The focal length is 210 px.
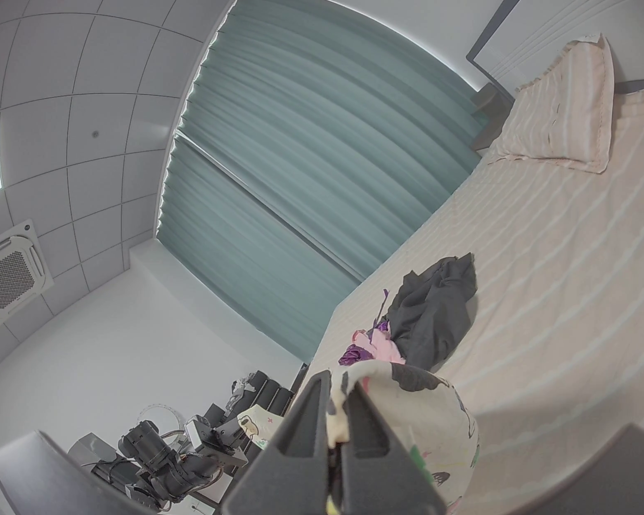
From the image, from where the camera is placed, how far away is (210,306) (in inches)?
101.28

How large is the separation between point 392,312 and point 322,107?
5.078 feet

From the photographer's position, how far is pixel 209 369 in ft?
7.524

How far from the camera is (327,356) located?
1.157 meters

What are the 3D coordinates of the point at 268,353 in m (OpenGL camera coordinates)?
(-0.699, -1.243, -2.576)

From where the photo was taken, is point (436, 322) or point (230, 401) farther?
point (230, 401)

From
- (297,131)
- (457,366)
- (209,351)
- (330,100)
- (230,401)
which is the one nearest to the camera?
(457,366)

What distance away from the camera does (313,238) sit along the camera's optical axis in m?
1.898

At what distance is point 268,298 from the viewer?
2.449 m

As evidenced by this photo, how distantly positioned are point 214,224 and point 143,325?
162.3 centimetres

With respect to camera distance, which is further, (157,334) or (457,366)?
(157,334)

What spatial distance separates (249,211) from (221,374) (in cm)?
202.3

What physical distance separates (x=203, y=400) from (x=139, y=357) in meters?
0.916

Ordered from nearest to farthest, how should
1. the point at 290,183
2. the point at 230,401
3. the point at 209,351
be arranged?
the point at 290,183 < the point at 230,401 < the point at 209,351

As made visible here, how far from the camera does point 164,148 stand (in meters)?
1.948

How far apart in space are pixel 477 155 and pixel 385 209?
32.70 inches

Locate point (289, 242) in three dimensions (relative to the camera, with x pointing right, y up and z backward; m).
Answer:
(-0.308, 0.148, -2.021)

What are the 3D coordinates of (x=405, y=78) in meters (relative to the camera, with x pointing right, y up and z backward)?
(0.584, 1.285, -1.195)

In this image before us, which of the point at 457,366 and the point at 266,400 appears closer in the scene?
the point at 457,366

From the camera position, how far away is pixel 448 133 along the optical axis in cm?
126.4

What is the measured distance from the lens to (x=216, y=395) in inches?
83.50

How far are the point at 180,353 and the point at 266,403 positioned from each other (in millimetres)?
1218

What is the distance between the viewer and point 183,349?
2.270 m
